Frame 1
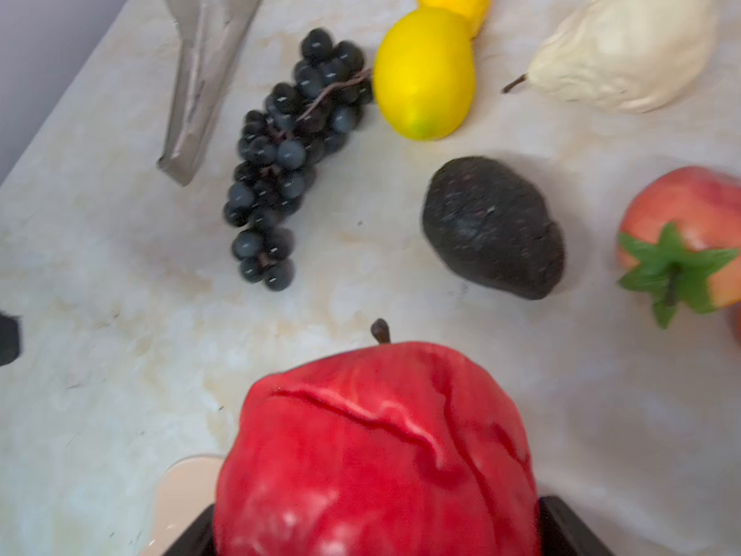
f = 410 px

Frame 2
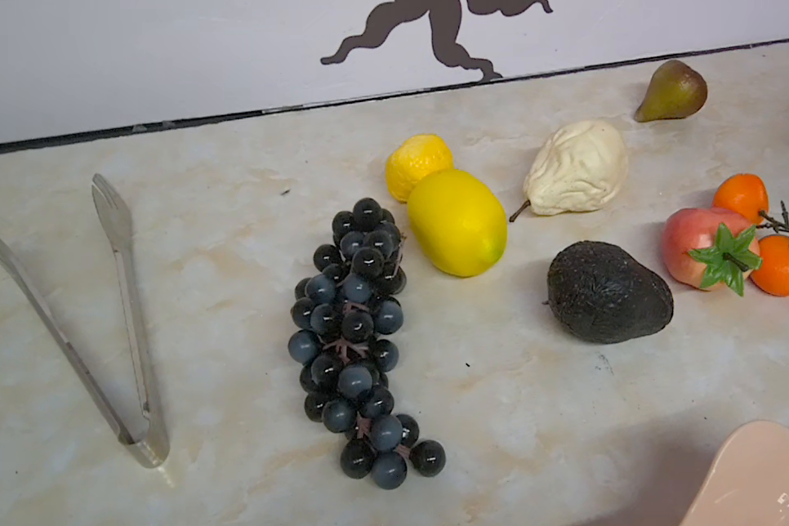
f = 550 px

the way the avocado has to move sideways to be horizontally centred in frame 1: left.
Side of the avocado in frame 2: right.
